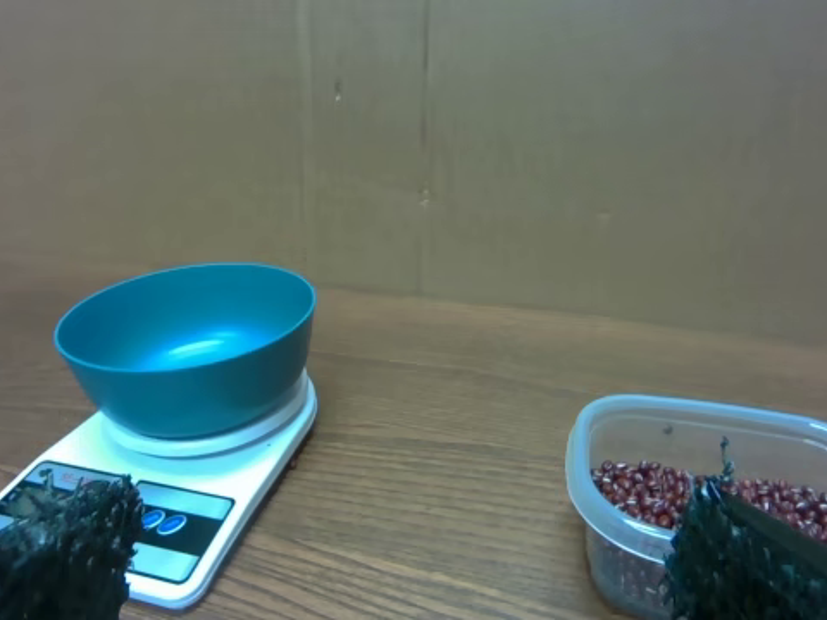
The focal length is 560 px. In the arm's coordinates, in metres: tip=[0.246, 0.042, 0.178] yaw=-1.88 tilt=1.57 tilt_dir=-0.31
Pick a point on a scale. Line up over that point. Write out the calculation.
Scale: at (211, 474)
Where the gripper would land: below the image
Gap right in the image: about -0.124 m
Gap up in the image: about 0.199 m
Image right, in the arm's axes = (cos(yaw), sin(yaw)) = (cos(-1.88), sin(-1.88)) = (-0.304, -0.953)
Image up, in the arm's axes = (-sin(yaw), cos(yaw)) = (0.953, -0.304)
Move = gap right * image right + gap up * image up = -0.124 * (-0.304, -0.953) + 0.199 * (0.953, -0.304) = (0.227, 0.058) m
Goal = tip + move = (0.246, 0.042) + (0.227, 0.058) = (0.473, 0.100) m
Distance to move = sqrt(0.227^2 + 0.058^2) = 0.234 m
Lined up to begin with (within 0.02 m)? 0.234 >= 0.02, so no
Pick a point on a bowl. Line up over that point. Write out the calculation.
Bowl: at (185, 345)
Where the gripper would land: below the image
Gap right in the image: about -0.182 m
Gap up in the image: about 0.321 m
Image right, in the arm's axes = (cos(yaw), sin(yaw)) = (cos(-1.88), sin(-1.88)) = (-0.304, -0.953)
Image up, in the arm's axes = (-sin(yaw), cos(yaw)) = (0.953, -0.304)
Move = gap right * image right + gap up * image up = -0.182 * (-0.304, -0.953) + 0.321 * (0.953, -0.304) = (0.361, 0.076) m
Goal = tip + move = (0.246, 0.042) + (0.361, 0.076) = (0.607, 0.118) m
Distance to move = sqrt(0.361^2 + 0.076^2) = 0.369 m
Lined up to begin with (within 0.02 m)? 0.369 >= 0.02, so no
